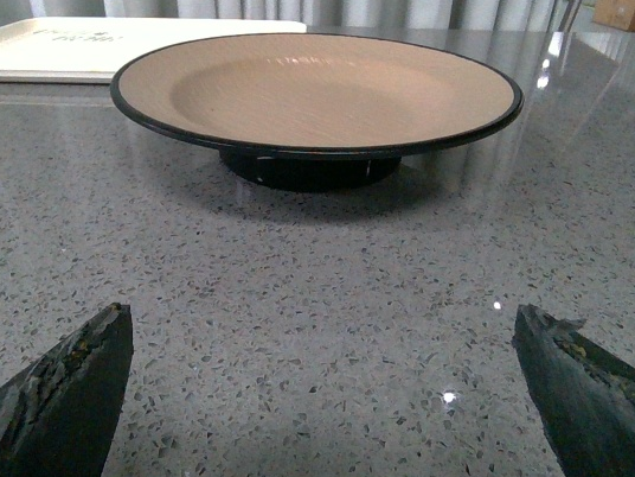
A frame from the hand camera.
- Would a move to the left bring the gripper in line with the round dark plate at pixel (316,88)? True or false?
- False.
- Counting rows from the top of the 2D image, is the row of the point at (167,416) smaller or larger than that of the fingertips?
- Larger.
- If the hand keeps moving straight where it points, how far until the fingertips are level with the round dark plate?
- 25.6 centimeters.
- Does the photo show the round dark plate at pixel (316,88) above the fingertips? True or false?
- True.
